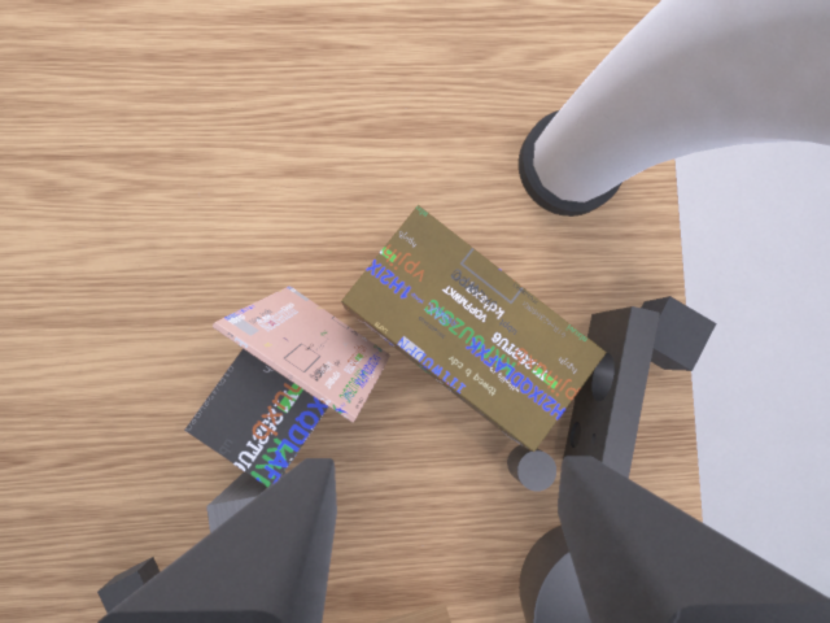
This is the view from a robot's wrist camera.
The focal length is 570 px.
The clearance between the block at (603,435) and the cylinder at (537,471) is 1.6 cm.
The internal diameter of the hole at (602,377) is 3.8 cm.
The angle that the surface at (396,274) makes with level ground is 0°.
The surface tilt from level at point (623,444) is 0°.
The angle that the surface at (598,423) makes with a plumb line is 0°.
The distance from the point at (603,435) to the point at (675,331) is 10.8 cm.
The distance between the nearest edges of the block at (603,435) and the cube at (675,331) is 0.9 cm.
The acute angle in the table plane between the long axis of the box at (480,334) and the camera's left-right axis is 38°.
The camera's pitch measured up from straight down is 6°.
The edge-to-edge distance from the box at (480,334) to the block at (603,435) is 0.8 cm.
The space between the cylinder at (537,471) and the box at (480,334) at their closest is 0.7 cm.
